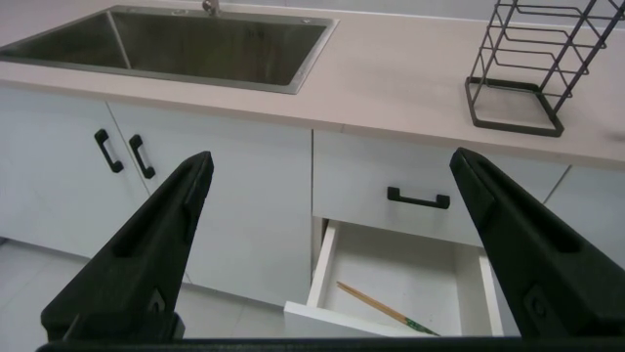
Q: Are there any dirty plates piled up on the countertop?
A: No, there are no plates on the visible countertop.
Q: is the point at (128, 127) closer than 480mm to the camera
A: No
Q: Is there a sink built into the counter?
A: Yes, a metal sink is set into the counter.
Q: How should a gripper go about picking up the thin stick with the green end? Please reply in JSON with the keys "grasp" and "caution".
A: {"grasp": "Pinch it across its narrow width near the middle and lift straight up", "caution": "Avoid bumping the surrounding walls and do not squeeze too hard"}
Q: Estimate the camera's range to the point at (189, 175).
A: 111mm
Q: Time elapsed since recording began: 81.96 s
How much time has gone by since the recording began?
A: 81.96 s
Q: What's the range from the camera to the chopstick near (380, 307)?
A: 681mm
